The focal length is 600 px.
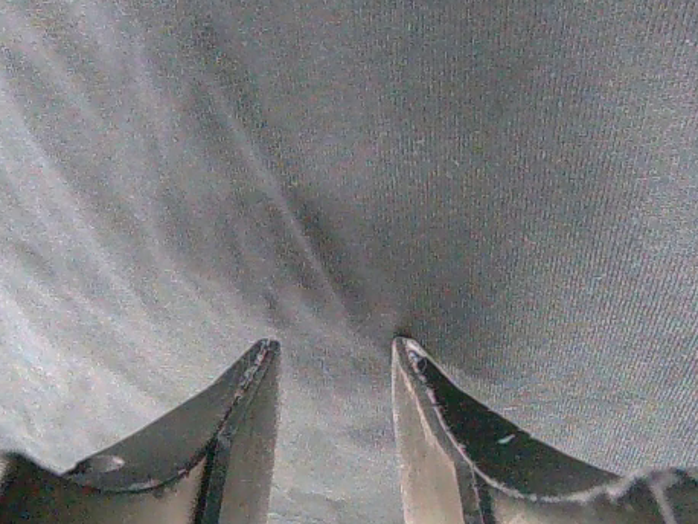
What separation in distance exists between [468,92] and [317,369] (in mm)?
90

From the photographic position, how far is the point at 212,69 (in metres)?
0.115

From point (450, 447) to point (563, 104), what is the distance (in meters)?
0.057

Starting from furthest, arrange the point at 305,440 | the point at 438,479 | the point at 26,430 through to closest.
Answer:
the point at 26,430
the point at 305,440
the point at 438,479

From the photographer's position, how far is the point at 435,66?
100 millimetres

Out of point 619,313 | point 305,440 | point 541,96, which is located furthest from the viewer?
point 305,440

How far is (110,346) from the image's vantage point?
0.196 m

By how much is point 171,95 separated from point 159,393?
11.9 cm

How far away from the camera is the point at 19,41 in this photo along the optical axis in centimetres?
12.8

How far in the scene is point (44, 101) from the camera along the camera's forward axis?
0.136 meters

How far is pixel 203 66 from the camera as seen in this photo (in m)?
0.115

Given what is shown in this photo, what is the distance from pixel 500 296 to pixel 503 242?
0.046ft

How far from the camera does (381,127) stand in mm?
111

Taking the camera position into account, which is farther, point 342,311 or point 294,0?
point 342,311

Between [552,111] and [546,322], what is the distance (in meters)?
0.047

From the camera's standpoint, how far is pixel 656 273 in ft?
0.360

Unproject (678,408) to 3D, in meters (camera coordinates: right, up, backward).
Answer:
(0.071, -0.032, -0.128)

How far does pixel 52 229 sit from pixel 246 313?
0.201 ft

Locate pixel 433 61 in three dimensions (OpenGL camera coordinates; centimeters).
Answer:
(1.4, 3.3, -10.0)

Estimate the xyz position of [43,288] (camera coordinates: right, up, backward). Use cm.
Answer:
(-9.8, -0.9, -18.8)

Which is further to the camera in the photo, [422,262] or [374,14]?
[422,262]

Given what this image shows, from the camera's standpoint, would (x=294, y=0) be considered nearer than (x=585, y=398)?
Yes

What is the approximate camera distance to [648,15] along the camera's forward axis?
8.5 cm
